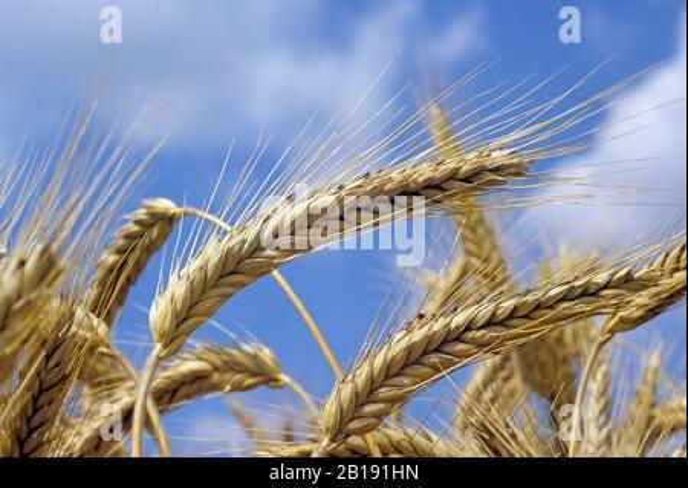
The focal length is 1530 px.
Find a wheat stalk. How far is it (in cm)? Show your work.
Location: (187, 386)
Edge pixels: (71, 435), (272, 355)
Span in pixels = √((272 − 71)² + (435 − 355)²) = 216 px
Real span ≈ 6.8 cm
Distance = focal length × real span / span in pixels = 1530 × 6.8 / 216 = 48.2 cm
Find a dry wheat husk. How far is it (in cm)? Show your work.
Location: (260, 262)
Edge pixels: (150, 311), (508, 152)
Span in pixels = √((508 − 150)² + (311 − 152)²) = 392 px
Real span ≈ 9.2 cm
Distance = focal length × real span / span in pixels = 1530 × 9.2 / 392 = 35.9 cm
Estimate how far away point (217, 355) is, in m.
0.482
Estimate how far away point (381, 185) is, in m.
0.360
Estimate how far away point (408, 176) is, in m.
0.367
